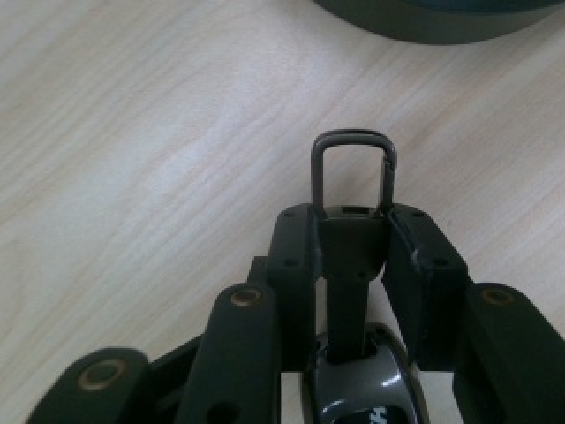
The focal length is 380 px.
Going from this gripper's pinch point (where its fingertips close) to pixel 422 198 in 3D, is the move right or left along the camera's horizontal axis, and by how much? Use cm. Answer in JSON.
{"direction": "right", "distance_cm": 3.0}

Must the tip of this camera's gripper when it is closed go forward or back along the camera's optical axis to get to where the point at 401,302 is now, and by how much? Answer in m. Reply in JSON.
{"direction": "back", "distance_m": 0.024}

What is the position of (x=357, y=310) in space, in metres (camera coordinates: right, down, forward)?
(0.020, 0.026, 0.100)

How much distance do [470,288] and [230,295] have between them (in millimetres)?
46

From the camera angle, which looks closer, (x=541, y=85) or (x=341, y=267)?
(x=341, y=267)

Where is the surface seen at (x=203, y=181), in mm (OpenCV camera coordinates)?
(-26, -10, 133)

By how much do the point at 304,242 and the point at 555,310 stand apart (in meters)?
0.11

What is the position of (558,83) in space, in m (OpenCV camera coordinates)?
(0.096, -0.044, 0.125)

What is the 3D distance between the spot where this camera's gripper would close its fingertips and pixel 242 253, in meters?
0.04

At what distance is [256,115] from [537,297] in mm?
122

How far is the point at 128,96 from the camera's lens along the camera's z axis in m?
0.13

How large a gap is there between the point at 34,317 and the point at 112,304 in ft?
0.09

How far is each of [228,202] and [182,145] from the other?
0.95 inches

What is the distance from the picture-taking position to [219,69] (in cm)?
12.8

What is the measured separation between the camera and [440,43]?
0.12m

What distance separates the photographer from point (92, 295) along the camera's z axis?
5.52 inches

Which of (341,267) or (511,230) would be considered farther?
(511,230)

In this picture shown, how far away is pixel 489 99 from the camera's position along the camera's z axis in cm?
12.6

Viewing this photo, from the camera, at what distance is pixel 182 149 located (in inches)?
5.20

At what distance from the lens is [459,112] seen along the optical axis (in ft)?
0.42

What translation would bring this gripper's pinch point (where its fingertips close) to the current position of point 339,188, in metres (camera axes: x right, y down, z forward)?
(0.001, -0.016, 0.019)

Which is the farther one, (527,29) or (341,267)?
(527,29)

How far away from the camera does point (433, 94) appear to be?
127mm

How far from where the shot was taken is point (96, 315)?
141mm

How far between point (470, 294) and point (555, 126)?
0.10m
